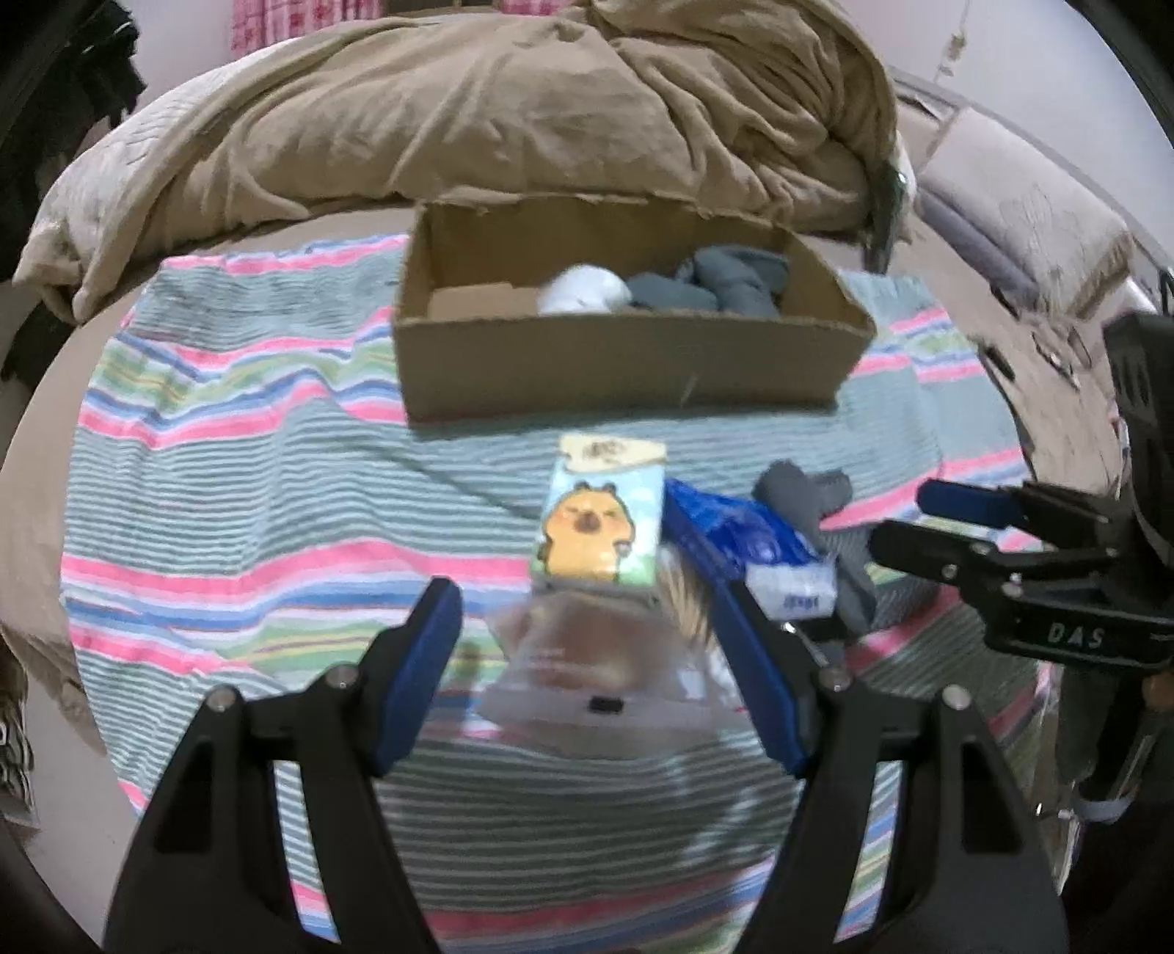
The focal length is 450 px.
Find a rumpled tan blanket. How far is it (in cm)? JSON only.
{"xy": [514, 118], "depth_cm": 35.9}
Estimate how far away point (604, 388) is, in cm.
21.7
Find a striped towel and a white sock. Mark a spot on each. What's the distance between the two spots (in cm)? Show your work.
Striped towel: pixel (243, 507), depth ≈ 18.9 cm
White sock: pixel (584, 290), depth ≈ 23.7 cm
Offset across the image ≈ 21.8 cm
Depth offset = 23.7 − 18.9 = 4.8 cm
Total distance = √(offset across the image² + depth offset²) = √(21.8² + 4.8²) = 22.3 cm
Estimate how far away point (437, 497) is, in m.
0.189
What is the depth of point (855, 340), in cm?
20.7
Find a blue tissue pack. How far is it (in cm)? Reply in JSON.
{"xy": [756, 544], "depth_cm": 15.5}
